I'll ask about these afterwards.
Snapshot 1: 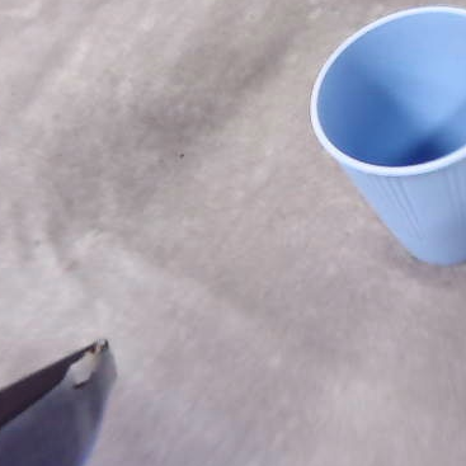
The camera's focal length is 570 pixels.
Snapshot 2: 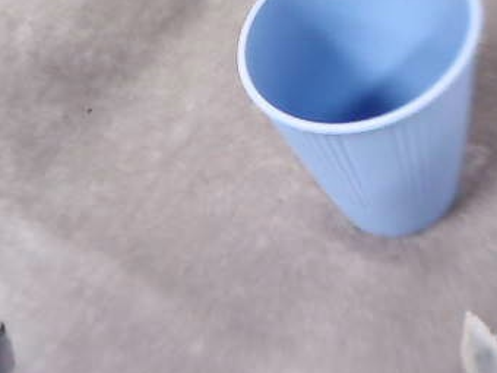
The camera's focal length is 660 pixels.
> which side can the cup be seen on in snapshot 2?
Right
